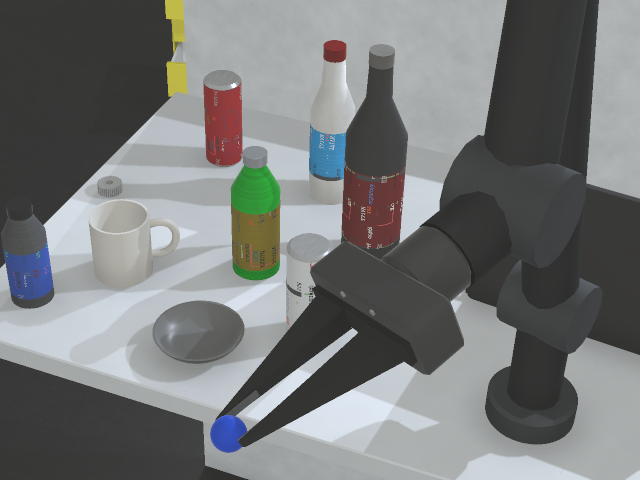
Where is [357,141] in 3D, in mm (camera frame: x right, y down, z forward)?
(45, -118, 1438)

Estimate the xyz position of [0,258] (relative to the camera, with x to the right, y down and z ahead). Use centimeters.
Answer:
(-81.2, 4.7, 304.6)

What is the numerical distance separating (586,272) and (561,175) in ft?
1.784

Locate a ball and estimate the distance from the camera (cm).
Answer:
[227, 433], 80.1 cm

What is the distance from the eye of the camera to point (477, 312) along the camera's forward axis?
1487 mm

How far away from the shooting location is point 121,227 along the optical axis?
1540mm

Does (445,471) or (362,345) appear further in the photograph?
(445,471)

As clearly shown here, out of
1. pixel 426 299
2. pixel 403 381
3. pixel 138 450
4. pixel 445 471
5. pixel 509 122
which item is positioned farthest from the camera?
pixel 138 450

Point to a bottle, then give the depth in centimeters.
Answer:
(375, 163), 144.2 centimeters

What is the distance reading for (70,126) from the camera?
356.1 cm

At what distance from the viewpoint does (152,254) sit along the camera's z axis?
5.011 ft

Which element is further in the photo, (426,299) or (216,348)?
(216,348)

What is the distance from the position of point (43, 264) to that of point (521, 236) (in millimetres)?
754

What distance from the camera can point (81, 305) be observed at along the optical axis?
4.851ft

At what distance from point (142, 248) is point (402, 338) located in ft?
2.401

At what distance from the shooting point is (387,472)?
4.249ft

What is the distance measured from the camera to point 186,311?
144.9 cm

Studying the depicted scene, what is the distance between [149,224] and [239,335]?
195 millimetres

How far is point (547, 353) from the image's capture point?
1253mm
